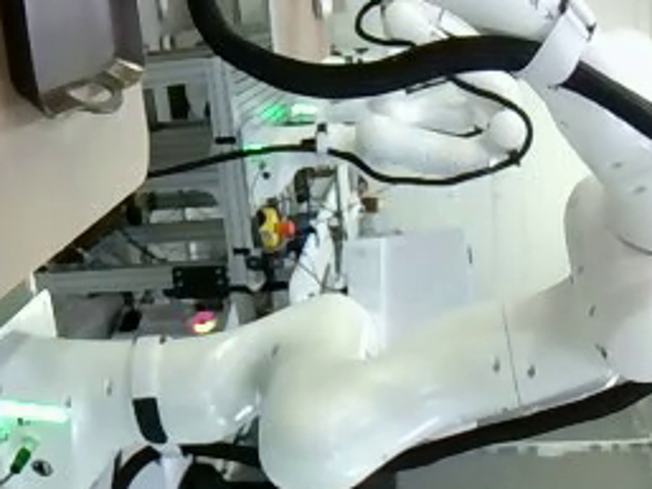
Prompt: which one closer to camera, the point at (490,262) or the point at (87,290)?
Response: the point at (87,290)

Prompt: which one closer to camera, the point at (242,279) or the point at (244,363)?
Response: the point at (244,363)

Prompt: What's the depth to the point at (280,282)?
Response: about 8.1 feet

